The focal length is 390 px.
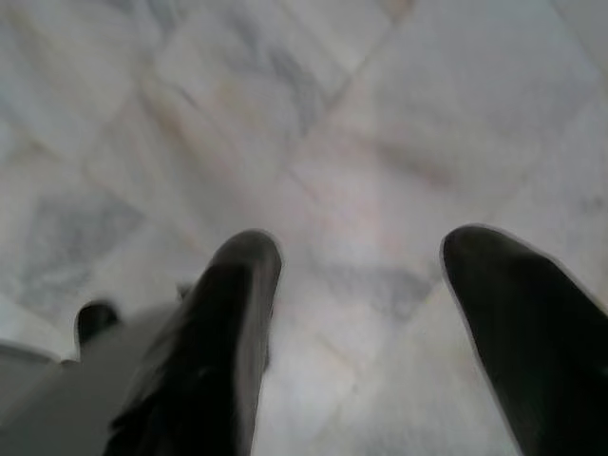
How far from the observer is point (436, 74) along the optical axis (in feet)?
2.043

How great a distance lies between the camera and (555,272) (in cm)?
7.1

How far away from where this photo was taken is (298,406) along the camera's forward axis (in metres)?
0.649

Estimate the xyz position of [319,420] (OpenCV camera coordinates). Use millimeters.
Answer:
(25, 335, 650)

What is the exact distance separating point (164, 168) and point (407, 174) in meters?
0.395

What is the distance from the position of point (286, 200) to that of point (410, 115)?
0.244 m

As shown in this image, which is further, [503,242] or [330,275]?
[330,275]

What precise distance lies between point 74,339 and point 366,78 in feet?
2.126

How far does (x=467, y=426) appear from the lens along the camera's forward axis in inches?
25.48

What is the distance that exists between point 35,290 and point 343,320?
1.692 feet

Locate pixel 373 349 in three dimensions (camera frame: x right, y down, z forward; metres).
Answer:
(0.114, 0.211, 0.640)

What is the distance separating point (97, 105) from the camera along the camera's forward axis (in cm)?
63.0

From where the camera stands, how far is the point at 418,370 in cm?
64.2

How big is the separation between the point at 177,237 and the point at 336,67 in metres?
0.378

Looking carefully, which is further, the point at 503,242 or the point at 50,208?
the point at 50,208

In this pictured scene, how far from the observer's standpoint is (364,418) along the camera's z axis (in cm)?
64.9

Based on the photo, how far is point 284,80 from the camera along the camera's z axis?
2.042ft

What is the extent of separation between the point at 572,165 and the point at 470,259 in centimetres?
68.2

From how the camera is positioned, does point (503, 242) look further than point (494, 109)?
No

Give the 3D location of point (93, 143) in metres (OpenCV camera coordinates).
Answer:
(-0.346, -0.127, 0.632)

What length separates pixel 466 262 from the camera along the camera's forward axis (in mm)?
88
